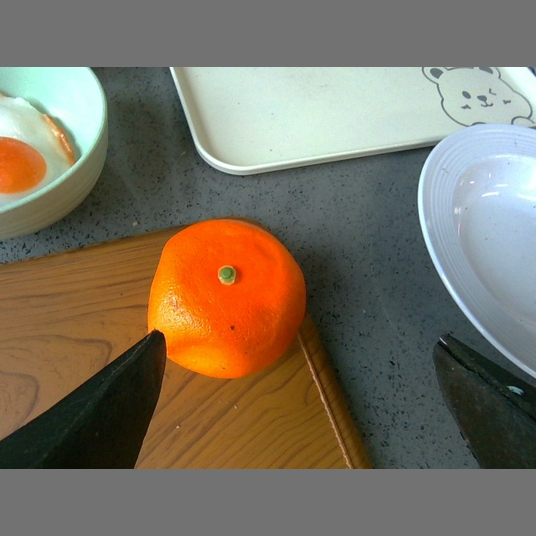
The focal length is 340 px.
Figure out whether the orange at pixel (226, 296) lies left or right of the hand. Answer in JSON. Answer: {"answer": "left"}
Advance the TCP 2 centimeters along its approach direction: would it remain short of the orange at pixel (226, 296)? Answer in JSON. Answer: {"answer": true}
